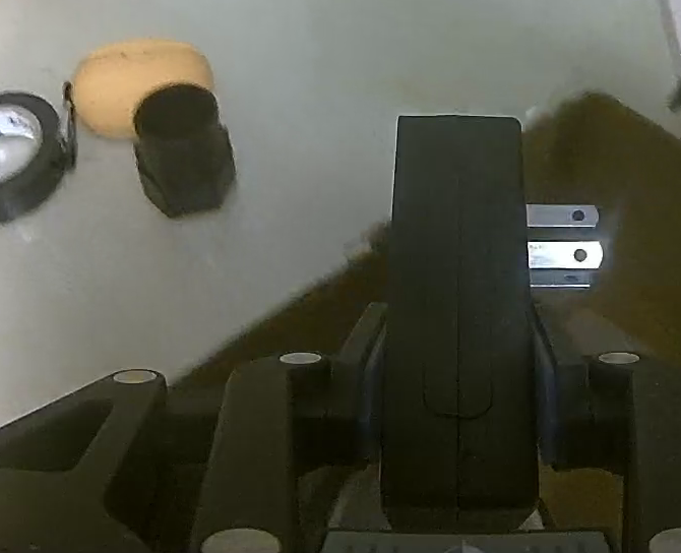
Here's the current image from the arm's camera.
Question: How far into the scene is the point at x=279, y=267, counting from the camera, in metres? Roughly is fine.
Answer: Around 0.33 m.

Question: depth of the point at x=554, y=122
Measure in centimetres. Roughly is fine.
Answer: Around 28 cm.

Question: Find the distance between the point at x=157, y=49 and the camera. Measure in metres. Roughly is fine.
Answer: Around 0.35 m.

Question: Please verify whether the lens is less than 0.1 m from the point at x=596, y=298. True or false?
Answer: False.

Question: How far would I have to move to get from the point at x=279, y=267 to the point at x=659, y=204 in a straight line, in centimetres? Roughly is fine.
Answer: Around 16 cm.

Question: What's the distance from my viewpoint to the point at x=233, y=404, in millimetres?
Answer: Around 93 mm.

